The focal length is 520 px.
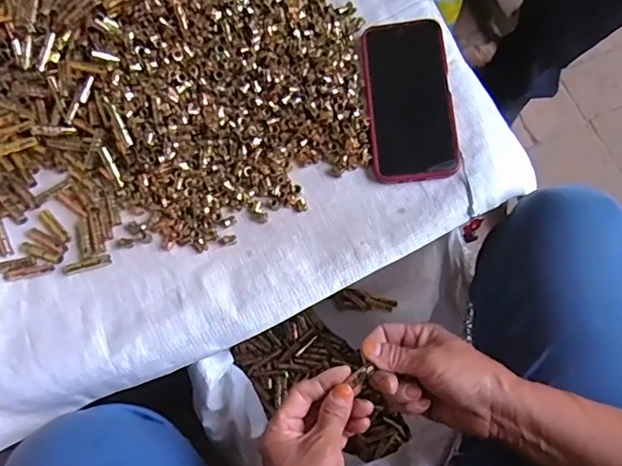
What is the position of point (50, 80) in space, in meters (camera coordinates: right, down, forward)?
(-0.246, -0.146, 0.511)

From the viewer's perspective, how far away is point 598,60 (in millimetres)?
913

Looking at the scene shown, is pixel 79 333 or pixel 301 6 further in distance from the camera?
pixel 301 6

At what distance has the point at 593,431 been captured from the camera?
0.346 metres

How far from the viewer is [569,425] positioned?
35.4cm

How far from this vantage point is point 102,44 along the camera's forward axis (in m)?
0.494

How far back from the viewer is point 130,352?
46.0 cm

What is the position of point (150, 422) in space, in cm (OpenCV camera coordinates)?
(-14.5, 17.3, 48.7)

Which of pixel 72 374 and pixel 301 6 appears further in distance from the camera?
pixel 301 6

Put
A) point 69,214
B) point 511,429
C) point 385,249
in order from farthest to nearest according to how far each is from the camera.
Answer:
point 69,214 > point 385,249 > point 511,429

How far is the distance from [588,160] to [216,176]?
72.9cm

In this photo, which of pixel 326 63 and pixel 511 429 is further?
pixel 326 63

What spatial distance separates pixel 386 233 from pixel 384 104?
128mm

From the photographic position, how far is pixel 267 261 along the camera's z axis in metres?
0.472

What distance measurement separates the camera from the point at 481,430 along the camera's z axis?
1.259ft

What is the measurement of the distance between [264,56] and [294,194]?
0.135 meters

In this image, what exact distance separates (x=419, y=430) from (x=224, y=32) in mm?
426

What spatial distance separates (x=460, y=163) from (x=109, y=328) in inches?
13.68

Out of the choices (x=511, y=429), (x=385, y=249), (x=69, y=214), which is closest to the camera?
(x=511, y=429)

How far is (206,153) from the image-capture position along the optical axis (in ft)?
1.617

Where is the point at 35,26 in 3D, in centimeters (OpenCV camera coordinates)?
(-25.7, -19.4, 50.5)

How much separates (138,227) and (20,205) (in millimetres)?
118

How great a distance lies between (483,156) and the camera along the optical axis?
0.471m
